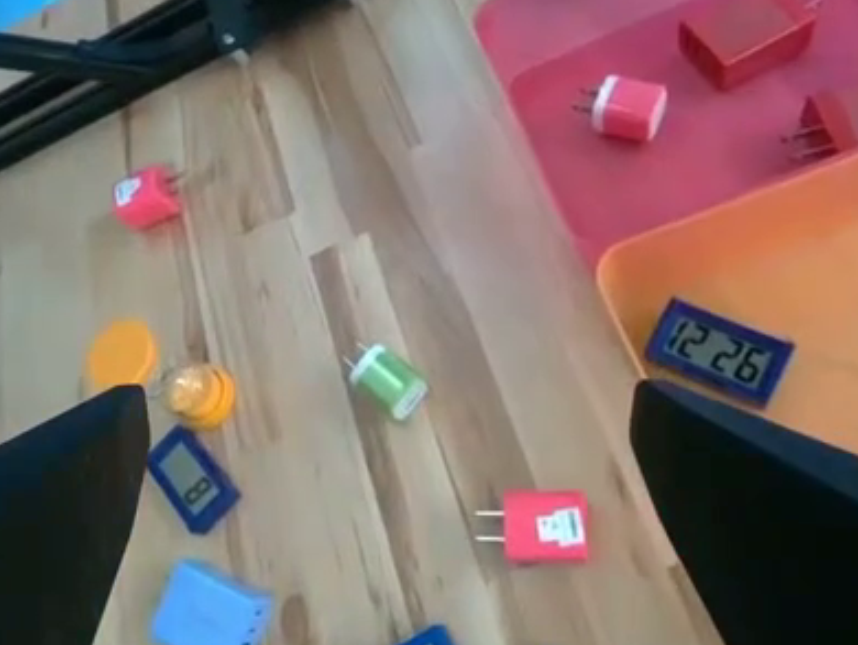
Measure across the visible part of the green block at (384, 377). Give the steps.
Real span ≈ 4.4 cm
Opposite edges: (359, 355), (417, 406)
Apparent span = sqrt((417 - 359)^2 + (406 - 355)^2) = 77 px
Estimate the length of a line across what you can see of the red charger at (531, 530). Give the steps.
Real span ≈ 3.3 cm
Opposite edges: (531, 492), (531, 562)
Apparent span = 562 - 492 = 70 px
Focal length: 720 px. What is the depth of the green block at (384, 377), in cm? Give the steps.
Depth = focal length * real span / apparent span = 720 * 4.4 / 77 = 41.1 cm
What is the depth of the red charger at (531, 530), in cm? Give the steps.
Depth = focal length * real span / apparent span = 720 * 3.3 / 70 = 33.9 cm
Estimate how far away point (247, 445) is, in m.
0.454
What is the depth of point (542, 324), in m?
0.416
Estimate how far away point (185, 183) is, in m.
0.564
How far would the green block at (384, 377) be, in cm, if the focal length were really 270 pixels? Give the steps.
Depth = focal length * real span / apparent span = 270 * 4.4 / 77 = 15.4 cm
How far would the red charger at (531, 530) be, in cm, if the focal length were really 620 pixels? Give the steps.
Depth = focal length * real span / apparent span = 620 * 3.3 / 70 = 29.2 cm
